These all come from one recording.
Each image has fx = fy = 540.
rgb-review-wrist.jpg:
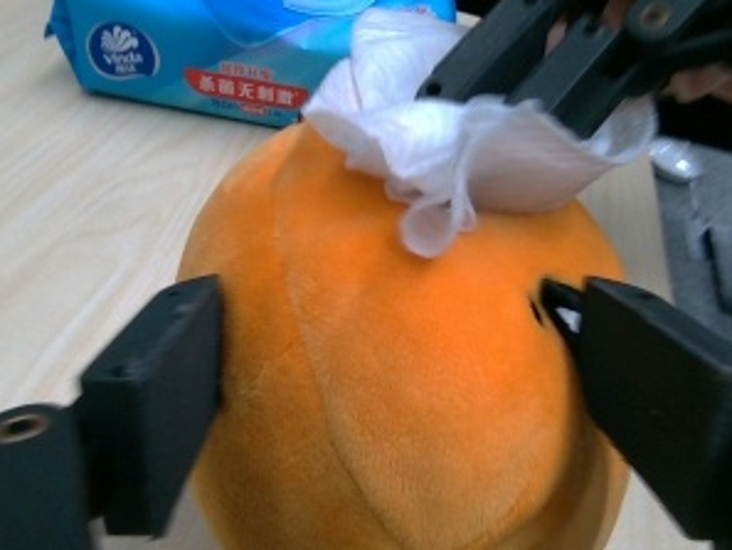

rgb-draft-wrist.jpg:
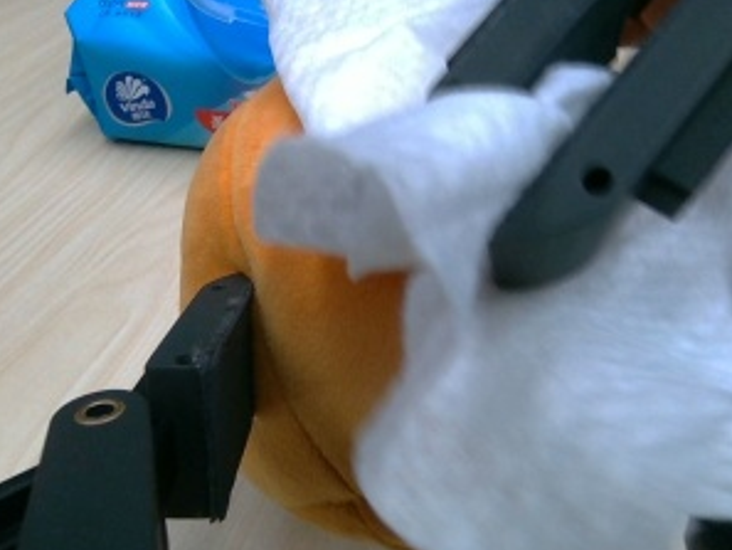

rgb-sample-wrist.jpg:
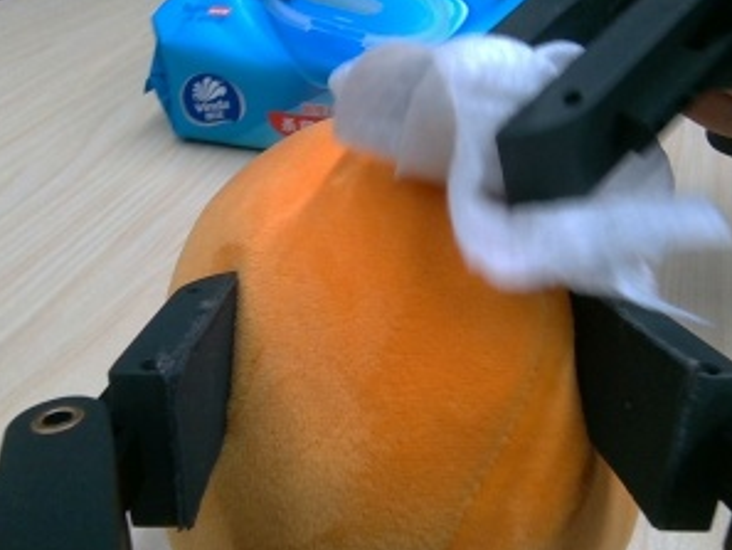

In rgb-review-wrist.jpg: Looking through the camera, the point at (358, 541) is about 2.9 inches away.
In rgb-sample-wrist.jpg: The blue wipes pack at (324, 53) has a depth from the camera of 10.0 inches.
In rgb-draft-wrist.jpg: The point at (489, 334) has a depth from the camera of 2.6 inches.
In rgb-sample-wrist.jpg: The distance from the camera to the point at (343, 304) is 3.3 inches.
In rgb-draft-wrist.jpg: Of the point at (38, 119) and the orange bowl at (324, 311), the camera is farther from the point at (38, 119).
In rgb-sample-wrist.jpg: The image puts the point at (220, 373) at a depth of 3.2 inches.
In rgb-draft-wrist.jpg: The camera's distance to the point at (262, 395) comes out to 3.7 inches.
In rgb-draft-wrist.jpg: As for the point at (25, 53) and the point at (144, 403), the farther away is the point at (25, 53).
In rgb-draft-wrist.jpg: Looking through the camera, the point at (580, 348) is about 2.6 inches away.
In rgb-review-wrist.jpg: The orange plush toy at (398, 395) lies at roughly 3.3 inches from the camera.
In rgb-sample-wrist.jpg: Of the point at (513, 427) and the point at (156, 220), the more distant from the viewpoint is the point at (156, 220).
